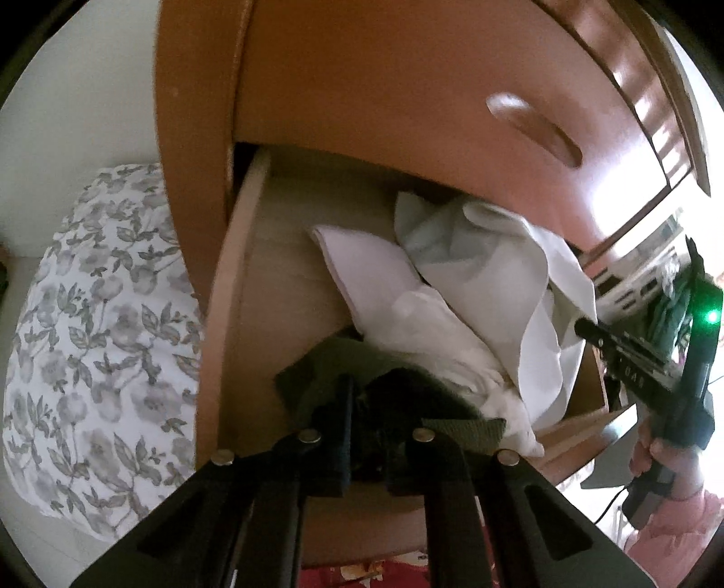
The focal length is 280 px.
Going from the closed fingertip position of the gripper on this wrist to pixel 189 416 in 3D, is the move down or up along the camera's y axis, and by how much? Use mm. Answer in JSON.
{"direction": "down", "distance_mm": 89}

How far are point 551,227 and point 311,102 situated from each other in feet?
0.697

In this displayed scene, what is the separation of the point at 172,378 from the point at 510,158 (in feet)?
1.310

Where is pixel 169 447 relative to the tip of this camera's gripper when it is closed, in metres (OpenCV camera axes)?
(-0.227, 0.126, 0.111)

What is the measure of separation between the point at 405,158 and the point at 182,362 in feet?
1.069

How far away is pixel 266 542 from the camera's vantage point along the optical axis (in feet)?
0.128

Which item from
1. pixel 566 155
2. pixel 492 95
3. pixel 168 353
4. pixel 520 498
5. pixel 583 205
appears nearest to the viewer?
pixel 520 498

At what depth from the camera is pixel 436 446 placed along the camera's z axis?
7.0cm

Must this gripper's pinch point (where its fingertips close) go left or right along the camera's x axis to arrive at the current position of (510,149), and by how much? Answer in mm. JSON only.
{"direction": "right", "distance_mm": 93}

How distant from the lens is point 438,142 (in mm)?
134

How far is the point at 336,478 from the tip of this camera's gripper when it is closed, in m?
0.069

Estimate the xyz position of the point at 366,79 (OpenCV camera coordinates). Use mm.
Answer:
(3, -113, 100)

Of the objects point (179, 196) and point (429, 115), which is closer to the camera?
point (429, 115)

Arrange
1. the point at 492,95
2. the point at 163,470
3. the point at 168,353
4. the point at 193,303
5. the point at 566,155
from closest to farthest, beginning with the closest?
1. the point at 492,95
2. the point at 566,155
3. the point at 163,470
4. the point at 168,353
5. the point at 193,303

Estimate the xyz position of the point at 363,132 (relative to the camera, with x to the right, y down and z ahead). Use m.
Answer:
(0.001, -0.099, 0.129)

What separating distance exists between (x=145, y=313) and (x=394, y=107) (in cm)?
37.5

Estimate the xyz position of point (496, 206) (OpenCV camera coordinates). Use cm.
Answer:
(9.8, -7.6, 17.3)

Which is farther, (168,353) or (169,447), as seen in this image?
(168,353)

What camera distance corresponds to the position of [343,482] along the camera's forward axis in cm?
6.2

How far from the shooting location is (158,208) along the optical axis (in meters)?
0.362

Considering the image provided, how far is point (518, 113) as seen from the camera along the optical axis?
0.107 metres

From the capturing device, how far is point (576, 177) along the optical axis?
0.467 ft

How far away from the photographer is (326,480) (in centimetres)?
6.2

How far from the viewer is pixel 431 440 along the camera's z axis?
0.239ft

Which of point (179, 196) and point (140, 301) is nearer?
point (179, 196)

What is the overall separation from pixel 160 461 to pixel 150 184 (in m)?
0.478

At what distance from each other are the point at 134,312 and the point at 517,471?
0.427 m
